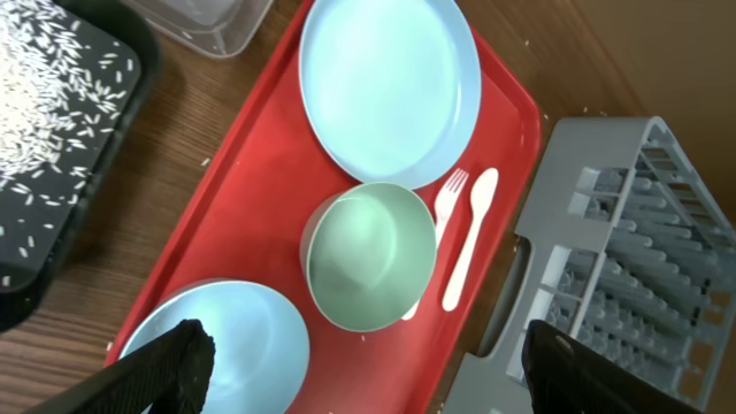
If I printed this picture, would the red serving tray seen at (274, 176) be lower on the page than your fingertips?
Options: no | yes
no
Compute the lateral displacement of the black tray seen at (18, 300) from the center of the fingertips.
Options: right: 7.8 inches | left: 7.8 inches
left: 7.8 inches
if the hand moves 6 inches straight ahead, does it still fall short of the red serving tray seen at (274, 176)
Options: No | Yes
Yes
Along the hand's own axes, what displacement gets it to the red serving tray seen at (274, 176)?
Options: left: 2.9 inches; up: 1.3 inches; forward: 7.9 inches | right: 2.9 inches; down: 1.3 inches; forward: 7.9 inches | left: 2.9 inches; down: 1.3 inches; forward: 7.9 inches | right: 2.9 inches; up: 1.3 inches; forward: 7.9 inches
left: 2.9 inches; down: 1.3 inches; forward: 7.9 inches
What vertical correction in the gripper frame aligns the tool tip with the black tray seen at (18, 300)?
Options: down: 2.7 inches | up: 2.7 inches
down: 2.7 inches
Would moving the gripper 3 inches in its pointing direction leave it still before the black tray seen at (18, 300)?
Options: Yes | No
Yes
